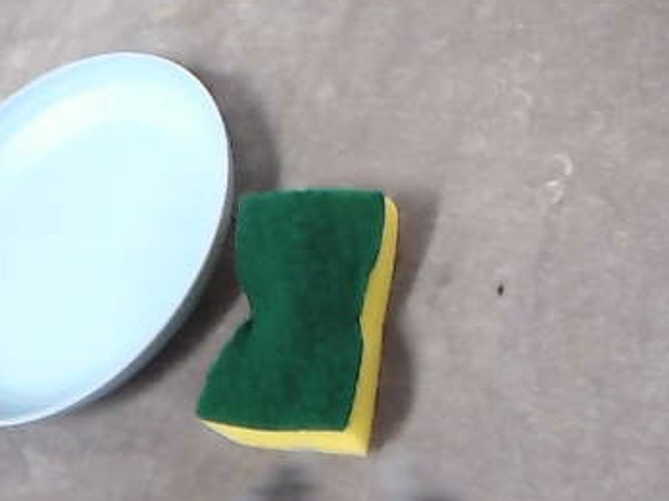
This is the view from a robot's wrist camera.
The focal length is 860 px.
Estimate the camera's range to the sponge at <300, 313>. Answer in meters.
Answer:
Around 0.274 m.
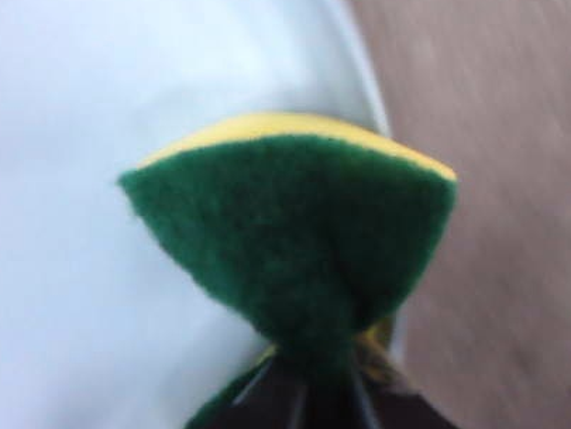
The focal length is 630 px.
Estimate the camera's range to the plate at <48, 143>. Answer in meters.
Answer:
Around 0.225 m.
